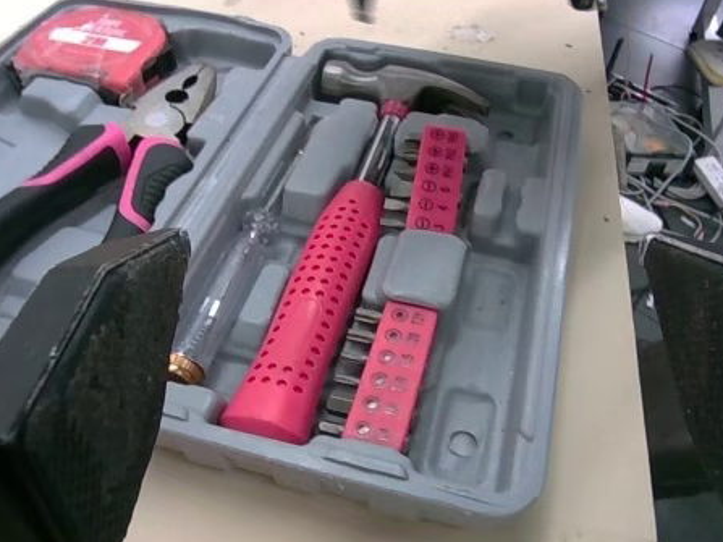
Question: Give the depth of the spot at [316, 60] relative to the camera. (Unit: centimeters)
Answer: Around 27.2 centimeters.

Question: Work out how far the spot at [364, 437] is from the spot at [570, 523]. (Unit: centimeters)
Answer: Around 5.8 centimeters.

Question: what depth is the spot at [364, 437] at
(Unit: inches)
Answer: Around 6.5 inches.

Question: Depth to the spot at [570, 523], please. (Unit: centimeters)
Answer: Around 16.1 centimeters.

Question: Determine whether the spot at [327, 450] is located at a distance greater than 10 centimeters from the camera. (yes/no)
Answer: Yes.

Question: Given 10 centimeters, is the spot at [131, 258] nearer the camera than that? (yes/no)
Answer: Yes.

